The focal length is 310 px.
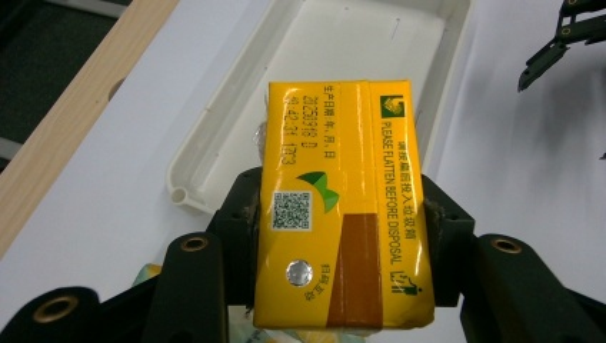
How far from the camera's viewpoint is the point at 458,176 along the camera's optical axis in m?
0.28

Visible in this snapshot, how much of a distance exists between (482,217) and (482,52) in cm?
18.7

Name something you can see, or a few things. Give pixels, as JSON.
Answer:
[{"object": "yellow drink carton", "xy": [343, 207]}]

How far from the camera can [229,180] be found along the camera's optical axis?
0.974ft

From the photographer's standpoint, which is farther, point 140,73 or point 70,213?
point 140,73

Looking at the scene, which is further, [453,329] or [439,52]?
[439,52]

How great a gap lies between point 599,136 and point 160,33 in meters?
0.48

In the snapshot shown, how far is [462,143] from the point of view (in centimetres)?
29.4

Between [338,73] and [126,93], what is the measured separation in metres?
0.24

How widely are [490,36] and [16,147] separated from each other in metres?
1.47

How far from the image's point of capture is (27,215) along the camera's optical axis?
31.6cm

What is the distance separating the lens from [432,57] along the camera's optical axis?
13.18 inches

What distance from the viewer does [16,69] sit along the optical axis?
4.256 feet

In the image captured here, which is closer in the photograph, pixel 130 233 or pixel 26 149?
pixel 130 233

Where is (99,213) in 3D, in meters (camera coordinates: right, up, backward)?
(-0.194, -0.041, -0.295)

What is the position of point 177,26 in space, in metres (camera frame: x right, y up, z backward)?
(-0.154, 0.180, -0.383)

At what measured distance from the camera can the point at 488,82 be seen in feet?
1.04

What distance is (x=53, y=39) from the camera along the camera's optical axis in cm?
134.9
